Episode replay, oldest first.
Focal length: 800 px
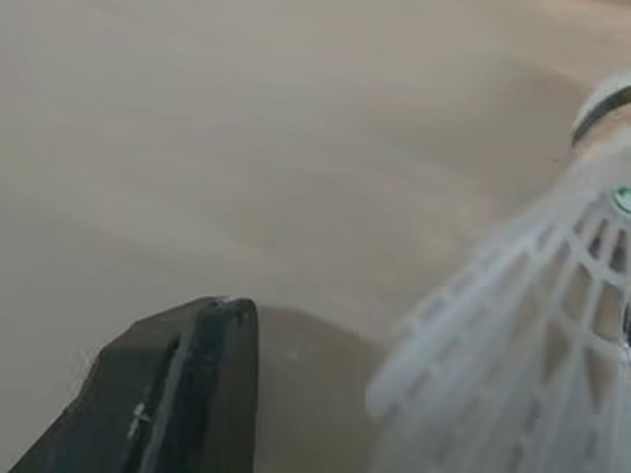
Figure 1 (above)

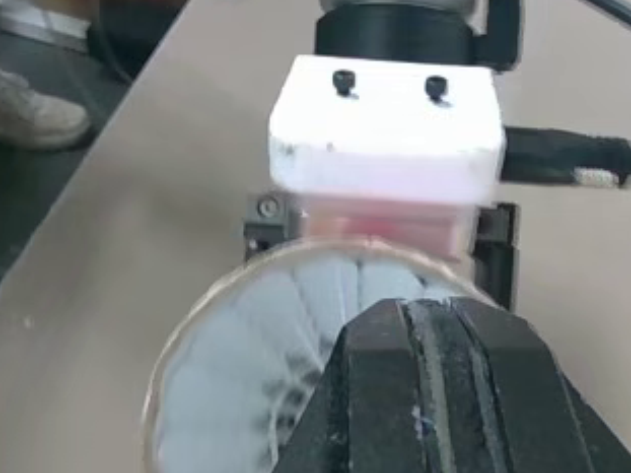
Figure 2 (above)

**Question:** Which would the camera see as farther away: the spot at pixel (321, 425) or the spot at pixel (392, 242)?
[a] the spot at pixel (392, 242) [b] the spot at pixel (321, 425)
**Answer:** [a] the spot at pixel (392, 242)

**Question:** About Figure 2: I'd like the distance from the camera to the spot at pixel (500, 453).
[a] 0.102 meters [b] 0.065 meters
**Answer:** [b] 0.065 meters

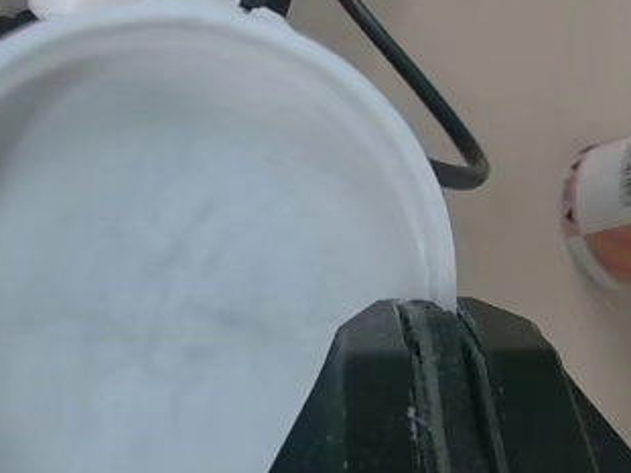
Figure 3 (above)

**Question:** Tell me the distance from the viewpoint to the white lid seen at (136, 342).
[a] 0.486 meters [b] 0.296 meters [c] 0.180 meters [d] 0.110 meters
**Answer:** [d] 0.110 meters

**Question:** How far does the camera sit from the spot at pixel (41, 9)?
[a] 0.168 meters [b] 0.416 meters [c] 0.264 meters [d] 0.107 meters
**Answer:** [a] 0.168 meters

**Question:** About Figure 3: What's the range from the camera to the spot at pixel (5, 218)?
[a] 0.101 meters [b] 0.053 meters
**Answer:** [a] 0.101 meters

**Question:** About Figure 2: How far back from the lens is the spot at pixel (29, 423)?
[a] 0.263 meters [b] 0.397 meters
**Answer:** [a] 0.263 meters

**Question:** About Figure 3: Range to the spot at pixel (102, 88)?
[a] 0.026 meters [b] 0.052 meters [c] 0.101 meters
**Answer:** [c] 0.101 meters

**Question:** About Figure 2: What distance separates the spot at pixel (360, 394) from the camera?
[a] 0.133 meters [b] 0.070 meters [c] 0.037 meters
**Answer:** [b] 0.070 meters

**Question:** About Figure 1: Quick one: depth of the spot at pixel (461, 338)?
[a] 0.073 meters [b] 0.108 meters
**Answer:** [b] 0.108 meters

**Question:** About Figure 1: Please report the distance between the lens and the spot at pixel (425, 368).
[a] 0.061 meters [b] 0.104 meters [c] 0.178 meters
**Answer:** [b] 0.104 meters

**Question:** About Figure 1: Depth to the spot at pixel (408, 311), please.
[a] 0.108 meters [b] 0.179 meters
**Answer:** [a] 0.108 meters

